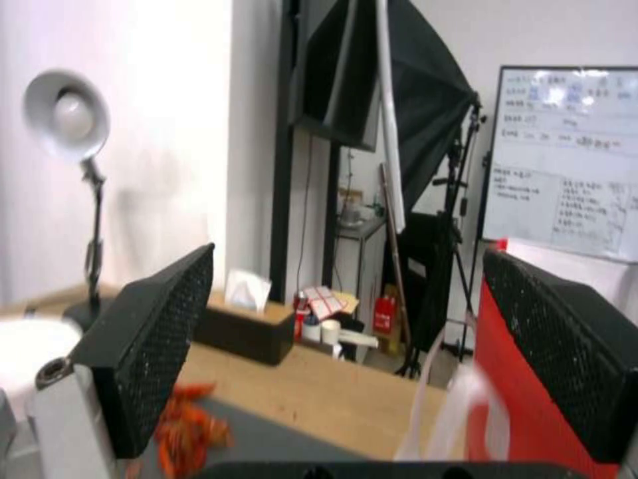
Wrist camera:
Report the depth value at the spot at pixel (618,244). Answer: Approximately 1.99 metres.
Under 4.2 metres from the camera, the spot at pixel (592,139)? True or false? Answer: True.
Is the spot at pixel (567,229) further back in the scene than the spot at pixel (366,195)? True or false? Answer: False.
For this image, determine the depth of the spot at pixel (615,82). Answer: About 1.92 metres from the camera.
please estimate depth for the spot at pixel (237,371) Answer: The depth is 0.67 metres.
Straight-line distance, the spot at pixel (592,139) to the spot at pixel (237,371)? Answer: About 2.35 metres apart.
